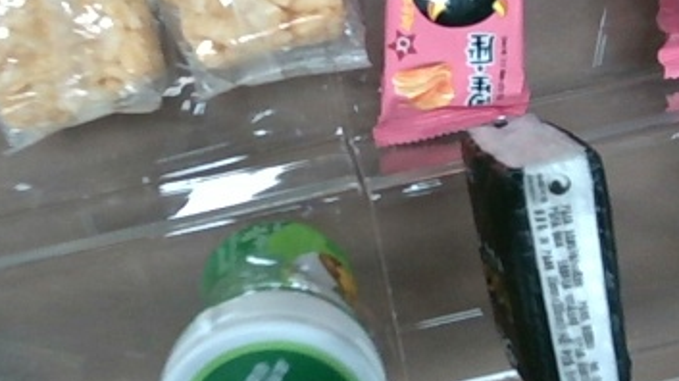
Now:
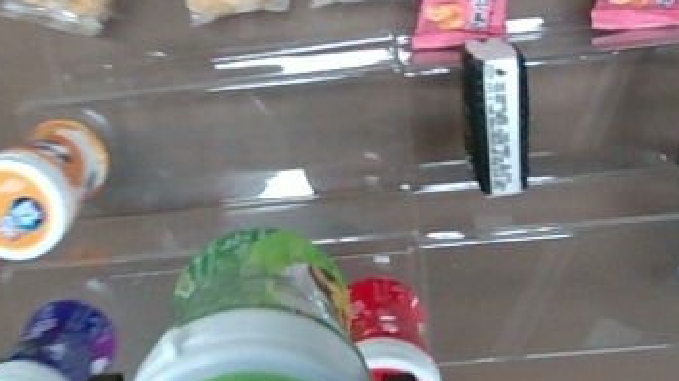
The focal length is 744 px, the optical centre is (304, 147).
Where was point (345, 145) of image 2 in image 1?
hidden
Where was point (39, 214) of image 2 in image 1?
out of view
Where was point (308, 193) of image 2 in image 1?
out of view
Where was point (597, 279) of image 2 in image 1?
out of view
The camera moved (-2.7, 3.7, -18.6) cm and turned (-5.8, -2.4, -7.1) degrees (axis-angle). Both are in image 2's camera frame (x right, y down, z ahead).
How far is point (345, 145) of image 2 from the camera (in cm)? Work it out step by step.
Match in image 1: hidden, so can't triangulate
Estimated depth ~ 53.1 cm
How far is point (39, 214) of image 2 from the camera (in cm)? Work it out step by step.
Match in image 1: out of view, so can't triangulate
Estimated depth ~ 37.3 cm
